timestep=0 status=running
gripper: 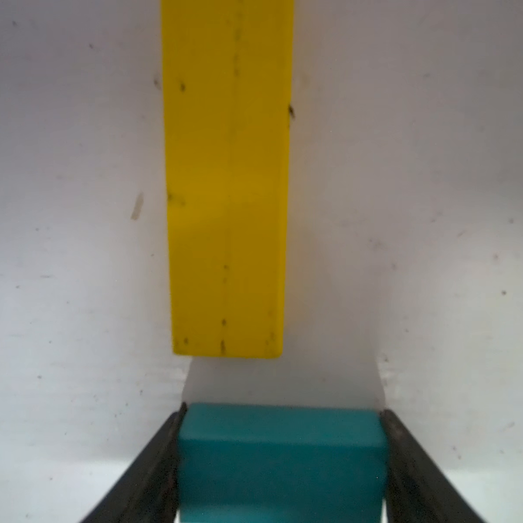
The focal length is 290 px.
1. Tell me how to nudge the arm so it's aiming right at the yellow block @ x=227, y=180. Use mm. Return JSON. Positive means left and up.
{"left_mm": 12, "up_mm": 72}
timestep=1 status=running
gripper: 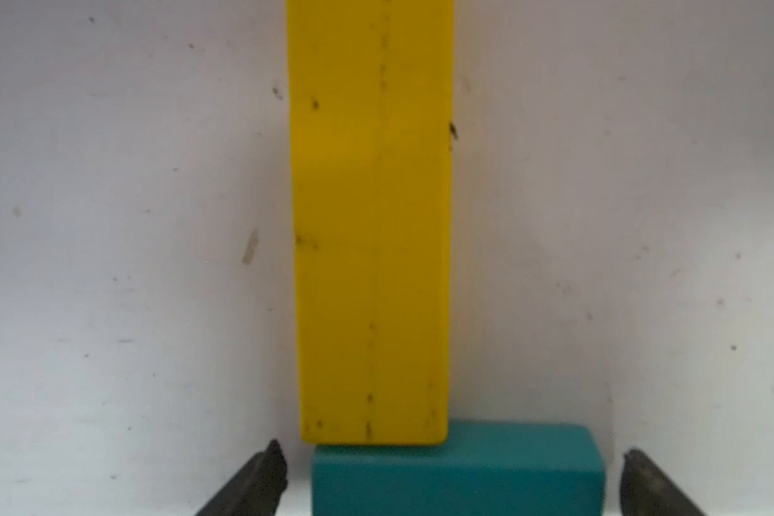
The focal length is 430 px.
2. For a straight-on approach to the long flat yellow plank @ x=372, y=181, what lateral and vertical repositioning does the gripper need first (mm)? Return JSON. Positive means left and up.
{"left_mm": 13, "up_mm": 60}
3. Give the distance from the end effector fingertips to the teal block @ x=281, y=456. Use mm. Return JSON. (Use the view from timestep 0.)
{"value_mm": 17}
